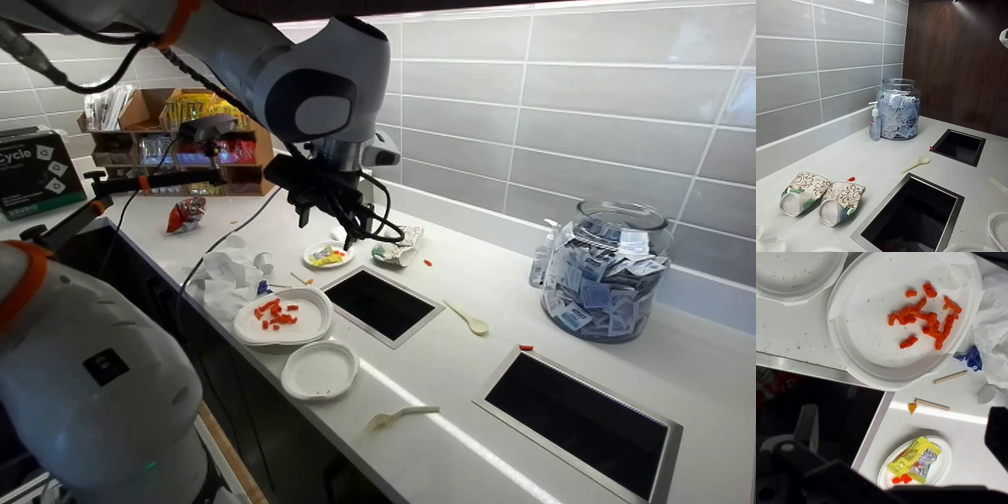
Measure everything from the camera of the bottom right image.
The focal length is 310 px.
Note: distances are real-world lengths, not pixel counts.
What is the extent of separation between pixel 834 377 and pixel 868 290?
123mm

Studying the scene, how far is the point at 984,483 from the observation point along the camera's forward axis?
2.335ft

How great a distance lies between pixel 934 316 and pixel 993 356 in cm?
13.3

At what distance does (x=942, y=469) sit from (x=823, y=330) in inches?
14.44

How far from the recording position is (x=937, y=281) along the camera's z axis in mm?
432

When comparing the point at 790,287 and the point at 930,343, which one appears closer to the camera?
the point at 790,287

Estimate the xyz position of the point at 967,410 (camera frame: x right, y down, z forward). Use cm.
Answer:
(14.9, 5.8, 57.9)

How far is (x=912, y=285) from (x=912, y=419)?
0.22 m

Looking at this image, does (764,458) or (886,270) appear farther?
(886,270)

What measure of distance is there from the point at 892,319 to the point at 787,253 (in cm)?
15.6

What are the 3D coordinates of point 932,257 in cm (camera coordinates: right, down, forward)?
(6.2, -15.2, 41.0)

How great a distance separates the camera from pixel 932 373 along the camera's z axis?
1.551 feet

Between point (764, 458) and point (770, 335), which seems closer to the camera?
point (764, 458)

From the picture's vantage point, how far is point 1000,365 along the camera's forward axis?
51.9 cm

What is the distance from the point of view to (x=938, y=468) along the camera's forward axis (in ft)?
1.98

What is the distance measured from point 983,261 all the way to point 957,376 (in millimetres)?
176

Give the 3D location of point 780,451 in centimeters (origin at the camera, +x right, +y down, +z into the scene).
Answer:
(-3.6, 2.6, 10.8)

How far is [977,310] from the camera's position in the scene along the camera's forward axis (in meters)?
0.46

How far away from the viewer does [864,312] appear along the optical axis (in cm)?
40.7

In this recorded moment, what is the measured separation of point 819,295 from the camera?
37.2 centimetres

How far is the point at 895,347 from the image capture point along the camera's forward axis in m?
0.45

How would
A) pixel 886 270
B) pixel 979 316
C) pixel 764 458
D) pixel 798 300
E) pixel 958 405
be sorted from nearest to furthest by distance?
pixel 764 458 < pixel 798 300 < pixel 886 270 < pixel 979 316 < pixel 958 405

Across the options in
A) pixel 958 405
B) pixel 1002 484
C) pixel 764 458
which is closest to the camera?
pixel 764 458
